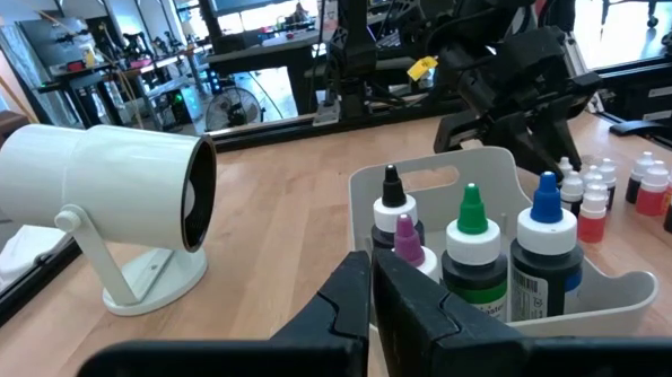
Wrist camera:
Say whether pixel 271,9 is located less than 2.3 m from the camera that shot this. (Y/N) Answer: Y.
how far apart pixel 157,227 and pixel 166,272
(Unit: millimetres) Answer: 98 mm.
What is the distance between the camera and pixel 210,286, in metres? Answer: 0.355 m.
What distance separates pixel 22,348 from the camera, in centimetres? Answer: 32.4 cm.
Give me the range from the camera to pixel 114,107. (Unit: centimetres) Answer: 421.3 cm.
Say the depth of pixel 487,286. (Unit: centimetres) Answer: 18.8 cm.
